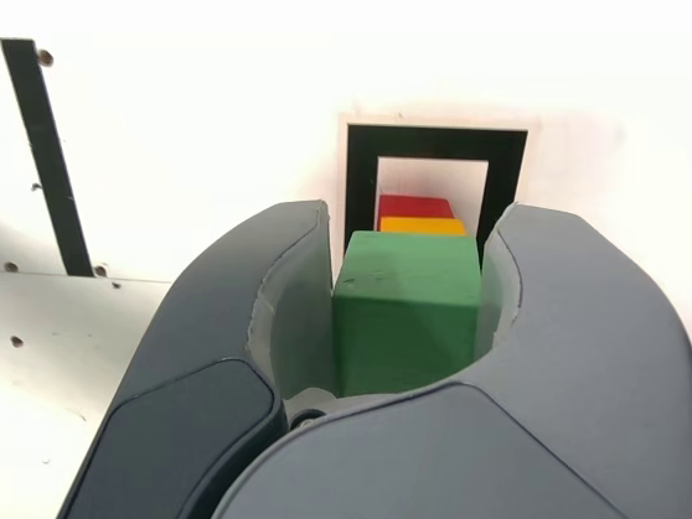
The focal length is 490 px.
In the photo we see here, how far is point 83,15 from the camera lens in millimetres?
244

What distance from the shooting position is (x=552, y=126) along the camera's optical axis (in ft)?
0.863

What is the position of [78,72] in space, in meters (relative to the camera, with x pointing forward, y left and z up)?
(0.258, 0.148, 0.104)

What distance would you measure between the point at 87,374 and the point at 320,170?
0.815ft

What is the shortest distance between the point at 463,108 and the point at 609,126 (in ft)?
0.259

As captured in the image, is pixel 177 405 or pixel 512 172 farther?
pixel 512 172

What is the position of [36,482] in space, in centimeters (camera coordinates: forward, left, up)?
(43.5, 28.5, -20.6)

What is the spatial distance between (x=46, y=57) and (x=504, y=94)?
0.249 metres

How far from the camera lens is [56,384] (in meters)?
0.373

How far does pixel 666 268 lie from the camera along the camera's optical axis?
30.0 centimetres

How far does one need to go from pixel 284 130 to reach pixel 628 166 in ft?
0.629

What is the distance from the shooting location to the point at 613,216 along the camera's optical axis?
286mm

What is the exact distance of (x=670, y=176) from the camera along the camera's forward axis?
0.273 meters

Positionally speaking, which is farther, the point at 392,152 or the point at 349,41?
the point at 392,152

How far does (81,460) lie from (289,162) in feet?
1.101

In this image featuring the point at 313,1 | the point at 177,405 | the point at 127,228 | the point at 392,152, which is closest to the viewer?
the point at 177,405

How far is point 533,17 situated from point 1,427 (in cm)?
49.6

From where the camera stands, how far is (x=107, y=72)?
0.258m

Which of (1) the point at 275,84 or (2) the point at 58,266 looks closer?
(1) the point at 275,84

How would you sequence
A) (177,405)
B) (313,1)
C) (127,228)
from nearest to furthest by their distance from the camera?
(177,405), (313,1), (127,228)

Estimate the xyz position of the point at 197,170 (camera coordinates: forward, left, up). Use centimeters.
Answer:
(28.3, 8.8, 5.3)

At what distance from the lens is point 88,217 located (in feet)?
0.987

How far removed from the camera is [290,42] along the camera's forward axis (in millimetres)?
247
